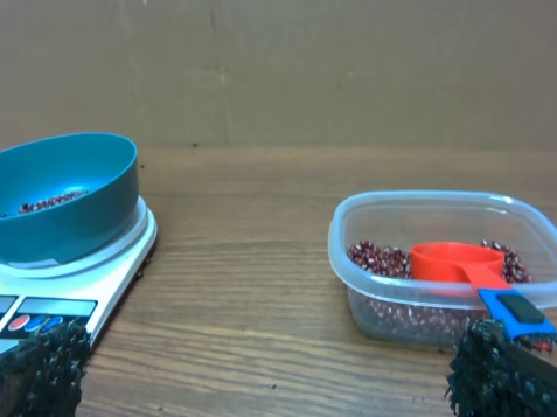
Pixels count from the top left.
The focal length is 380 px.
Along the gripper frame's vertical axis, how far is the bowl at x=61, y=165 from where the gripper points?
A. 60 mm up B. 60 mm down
B
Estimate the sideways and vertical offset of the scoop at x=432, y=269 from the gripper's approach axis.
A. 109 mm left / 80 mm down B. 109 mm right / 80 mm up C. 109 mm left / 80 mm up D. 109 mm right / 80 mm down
D
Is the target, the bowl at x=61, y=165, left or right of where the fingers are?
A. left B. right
A
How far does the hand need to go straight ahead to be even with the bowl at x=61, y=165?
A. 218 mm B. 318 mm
B
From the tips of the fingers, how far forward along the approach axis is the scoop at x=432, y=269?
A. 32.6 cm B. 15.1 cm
B
